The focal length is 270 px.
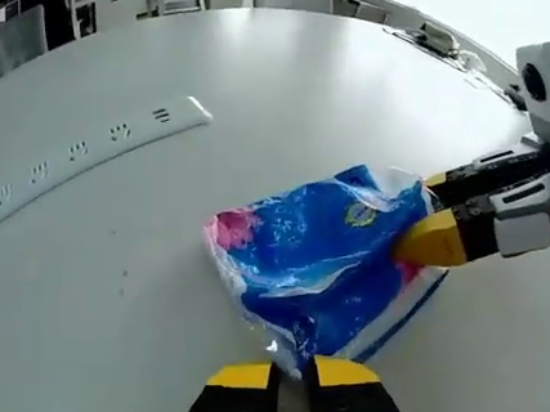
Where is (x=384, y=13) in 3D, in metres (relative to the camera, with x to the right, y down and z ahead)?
(0.831, -1.598, 1.668)

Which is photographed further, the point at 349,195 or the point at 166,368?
the point at 349,195

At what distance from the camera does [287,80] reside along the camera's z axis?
0.316 m

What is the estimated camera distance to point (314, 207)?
15.7cm

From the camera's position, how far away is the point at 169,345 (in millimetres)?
113

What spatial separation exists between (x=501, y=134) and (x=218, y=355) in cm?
63.9

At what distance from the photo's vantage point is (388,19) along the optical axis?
1726 mm

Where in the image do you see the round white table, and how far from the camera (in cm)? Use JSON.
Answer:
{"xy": [67, 280], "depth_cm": 12.2}

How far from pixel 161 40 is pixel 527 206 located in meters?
0.540

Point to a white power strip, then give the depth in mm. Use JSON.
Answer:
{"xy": [77, 156], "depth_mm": 186}

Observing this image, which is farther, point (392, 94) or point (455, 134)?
point (392, 94)

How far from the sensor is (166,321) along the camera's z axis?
0.396 ft

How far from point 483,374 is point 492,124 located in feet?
1.834

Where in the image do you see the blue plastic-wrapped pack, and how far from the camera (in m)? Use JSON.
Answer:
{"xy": [318, 260], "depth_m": 0.130}

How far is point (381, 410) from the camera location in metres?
0.060

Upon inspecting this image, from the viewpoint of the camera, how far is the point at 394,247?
0.475ft

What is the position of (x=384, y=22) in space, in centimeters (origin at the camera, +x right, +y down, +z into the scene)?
(85.2, -155.5, 174.4)

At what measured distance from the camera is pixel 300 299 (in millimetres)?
111

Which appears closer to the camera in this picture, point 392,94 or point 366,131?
point 366,131

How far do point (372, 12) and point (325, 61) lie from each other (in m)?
1.860
